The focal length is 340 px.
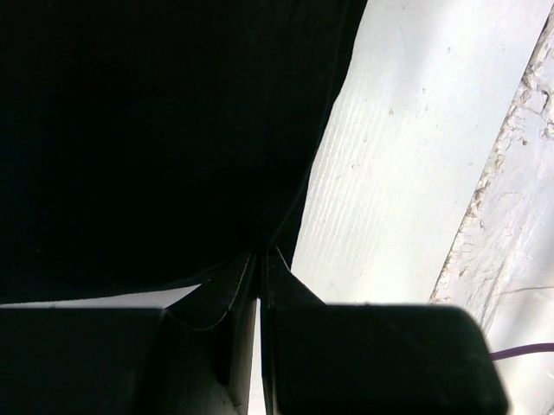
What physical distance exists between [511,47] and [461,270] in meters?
0.163

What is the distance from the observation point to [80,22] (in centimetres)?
10.4

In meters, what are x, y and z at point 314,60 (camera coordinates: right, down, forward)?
(0.018, -0.066, 0.144)

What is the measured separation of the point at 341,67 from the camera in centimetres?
15.5

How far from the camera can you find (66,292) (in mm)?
136

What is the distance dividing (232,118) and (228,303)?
3.27 inches

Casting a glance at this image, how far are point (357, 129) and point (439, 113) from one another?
0.061 meters

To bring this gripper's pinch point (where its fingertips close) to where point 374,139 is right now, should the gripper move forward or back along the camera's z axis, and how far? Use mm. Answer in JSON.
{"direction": "forward", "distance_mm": 31}

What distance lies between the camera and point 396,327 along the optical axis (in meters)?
0.033

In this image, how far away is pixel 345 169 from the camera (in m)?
0.179

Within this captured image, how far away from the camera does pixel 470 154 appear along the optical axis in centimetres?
22.5

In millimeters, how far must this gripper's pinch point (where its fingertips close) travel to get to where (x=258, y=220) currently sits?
18

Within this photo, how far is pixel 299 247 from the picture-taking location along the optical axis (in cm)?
18.2

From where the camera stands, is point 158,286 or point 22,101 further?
point 158,286

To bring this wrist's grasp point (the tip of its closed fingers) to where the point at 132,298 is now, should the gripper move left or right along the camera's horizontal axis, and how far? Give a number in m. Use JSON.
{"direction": "left", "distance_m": 0.058}

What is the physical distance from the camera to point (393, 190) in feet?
0.661

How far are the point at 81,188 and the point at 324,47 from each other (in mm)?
113

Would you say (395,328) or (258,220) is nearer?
(395,328)

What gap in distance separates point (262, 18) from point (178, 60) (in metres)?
0.037

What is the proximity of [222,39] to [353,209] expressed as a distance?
11.2 centimetres

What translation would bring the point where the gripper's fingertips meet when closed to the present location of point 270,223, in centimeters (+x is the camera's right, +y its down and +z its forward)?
(0.4, -1.2, 1.6)

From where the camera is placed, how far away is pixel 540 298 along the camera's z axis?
386 mm

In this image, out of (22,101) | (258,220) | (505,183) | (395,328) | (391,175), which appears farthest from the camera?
(505,183)

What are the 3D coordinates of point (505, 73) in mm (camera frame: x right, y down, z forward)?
(147, -88, 212)

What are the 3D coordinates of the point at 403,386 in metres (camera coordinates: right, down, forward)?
(0.011, 0.015, 0.029)

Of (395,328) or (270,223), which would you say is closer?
(395,328)

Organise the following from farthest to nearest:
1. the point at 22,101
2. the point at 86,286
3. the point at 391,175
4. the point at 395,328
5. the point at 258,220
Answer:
the point at 391,175
the point at 258,220
the point at 86,286
the point at 22,101
the point at 395,328
